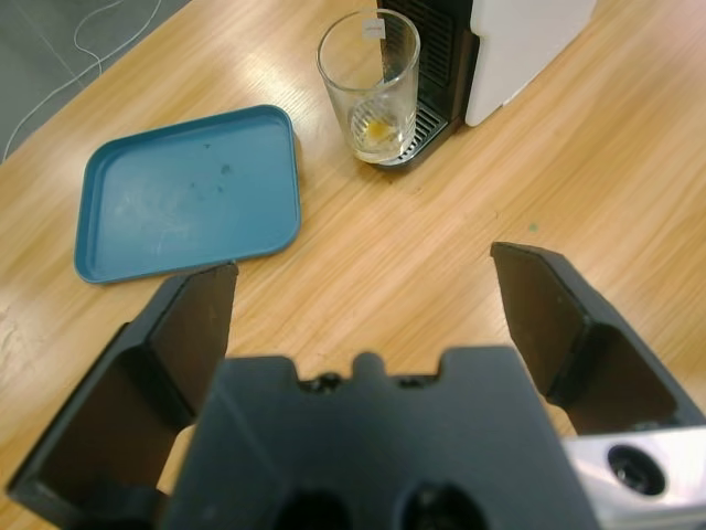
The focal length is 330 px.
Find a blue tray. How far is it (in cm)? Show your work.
Location: (202, 192)
Endpoints: (80, 213), (296, 174)
Size in pixels = √((296 − 80)² + (213 − 174)²) = 219 px
Actual size ≈ 24.1 cm
Depth = focal length × actual size / size in pixels = 330 × 24.1 / 219 = 36.3 cm
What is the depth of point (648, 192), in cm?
27.9
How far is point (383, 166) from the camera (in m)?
0.298
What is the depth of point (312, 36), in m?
0.380
